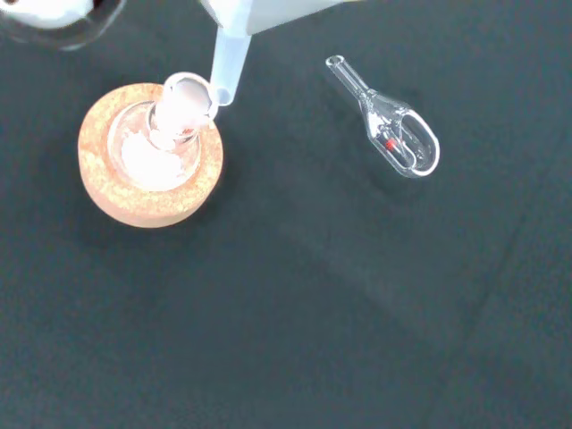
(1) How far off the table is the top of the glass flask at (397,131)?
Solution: Its top is 2.5 centimeters up.
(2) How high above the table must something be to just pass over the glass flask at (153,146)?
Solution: It reaches 10.4 centimeters.
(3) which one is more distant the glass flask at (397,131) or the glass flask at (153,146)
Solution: The glass flask at (397,131) is the more distant one.
